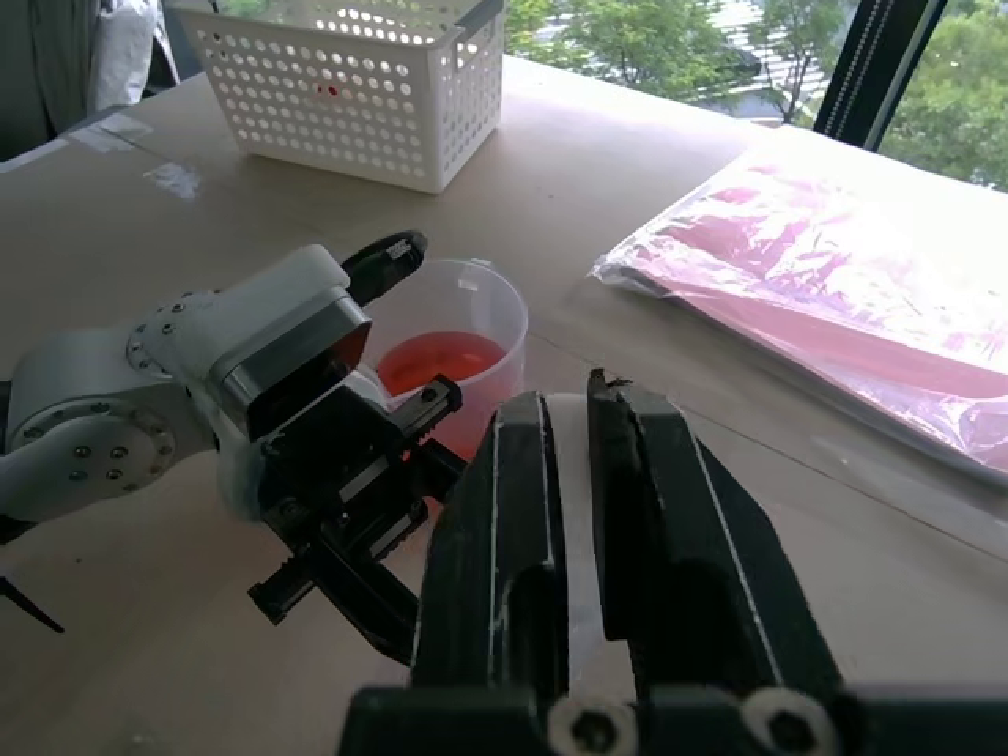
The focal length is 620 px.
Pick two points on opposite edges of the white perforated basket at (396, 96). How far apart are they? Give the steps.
Real span ≈ 26.1 cm
Endpoints: (216, 96), (501, 96)
Span in pixels = 501 - 216 = 285 px
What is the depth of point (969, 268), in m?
0.471
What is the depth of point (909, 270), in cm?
47.0
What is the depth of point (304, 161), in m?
0.591
